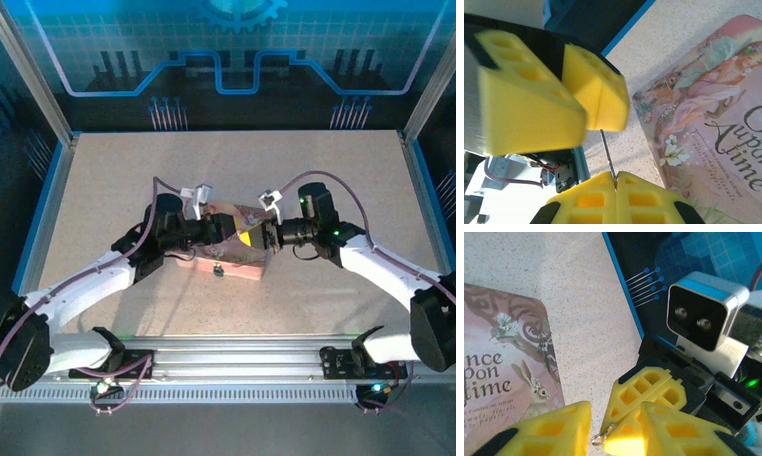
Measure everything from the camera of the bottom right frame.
Depth-wise, along the approach, the pink tin located at <505, 353> lies in front of the fingers by 9.1 centimeters.
Measured left/right from the fingertips, the pink tin located at <505, 353> sits 11.3 centimeters to the left.
